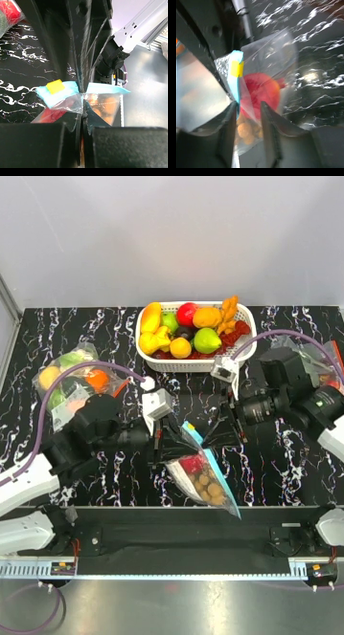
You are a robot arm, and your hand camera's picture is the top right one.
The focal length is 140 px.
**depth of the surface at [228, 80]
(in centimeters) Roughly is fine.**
The surface at [228, 80] sits about 14 cm away.

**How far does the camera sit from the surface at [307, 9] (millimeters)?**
The camera is 432 mm from the surface at [307, 9].

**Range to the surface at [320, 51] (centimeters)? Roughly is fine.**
I'd say 39 cm.

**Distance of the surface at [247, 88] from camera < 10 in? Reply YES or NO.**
YES

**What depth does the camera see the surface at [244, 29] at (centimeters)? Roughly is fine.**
I'd say 53 cm.

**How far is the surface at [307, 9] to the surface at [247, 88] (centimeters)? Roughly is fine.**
Close to 40 cm.

